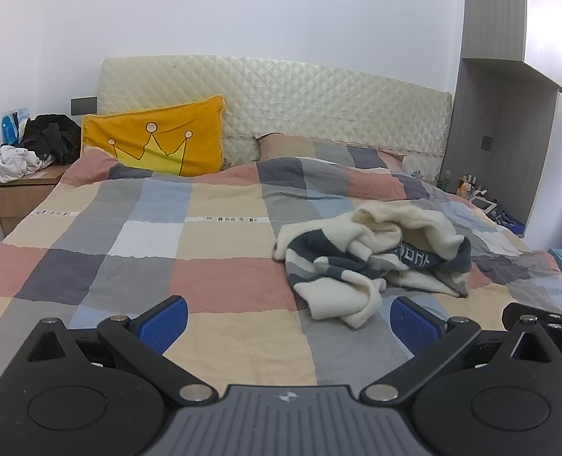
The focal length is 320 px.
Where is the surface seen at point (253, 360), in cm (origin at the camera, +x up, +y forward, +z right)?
(-20.2, 46.1, -4.3)

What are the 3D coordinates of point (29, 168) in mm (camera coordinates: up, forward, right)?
(255, 1056, -1098)

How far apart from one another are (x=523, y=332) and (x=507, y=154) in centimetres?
198.2

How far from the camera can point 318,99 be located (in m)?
1.40

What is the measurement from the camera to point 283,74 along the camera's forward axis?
1.34 m

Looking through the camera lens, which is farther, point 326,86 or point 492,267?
point 326,86

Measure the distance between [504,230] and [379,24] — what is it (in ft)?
3.85

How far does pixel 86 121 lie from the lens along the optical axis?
1.17 metres

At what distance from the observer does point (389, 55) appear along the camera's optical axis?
143.2cm

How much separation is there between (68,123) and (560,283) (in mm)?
2075

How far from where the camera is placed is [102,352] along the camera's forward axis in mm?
83

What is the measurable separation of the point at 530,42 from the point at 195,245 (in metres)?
1.62

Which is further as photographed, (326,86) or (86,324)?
(326,86)

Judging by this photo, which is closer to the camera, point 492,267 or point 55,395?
point 55,395

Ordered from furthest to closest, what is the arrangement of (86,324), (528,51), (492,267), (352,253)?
(528,51)
(492,267)
(352,253)
(86,324)

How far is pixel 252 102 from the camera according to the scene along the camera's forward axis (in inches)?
53.55

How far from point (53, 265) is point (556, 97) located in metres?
2.13

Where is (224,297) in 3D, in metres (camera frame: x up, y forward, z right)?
(-0.132, 0.597, -0.109)

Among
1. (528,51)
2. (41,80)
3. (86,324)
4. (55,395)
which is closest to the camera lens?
(55,395)

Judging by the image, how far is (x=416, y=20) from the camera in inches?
53.36

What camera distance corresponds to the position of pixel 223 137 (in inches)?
54.61

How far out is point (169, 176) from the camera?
110.1 centimetres

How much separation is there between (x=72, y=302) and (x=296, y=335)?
1.386 ft
